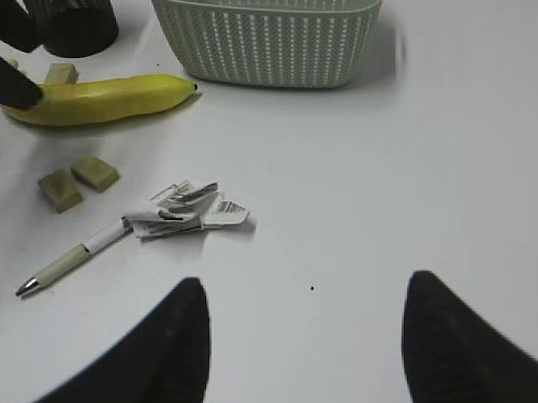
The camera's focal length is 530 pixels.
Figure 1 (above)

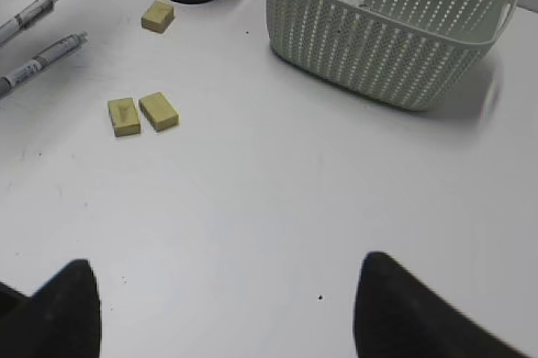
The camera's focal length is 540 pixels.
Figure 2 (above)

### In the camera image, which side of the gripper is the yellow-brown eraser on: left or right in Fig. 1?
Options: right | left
left

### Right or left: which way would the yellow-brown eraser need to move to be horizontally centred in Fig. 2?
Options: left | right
right

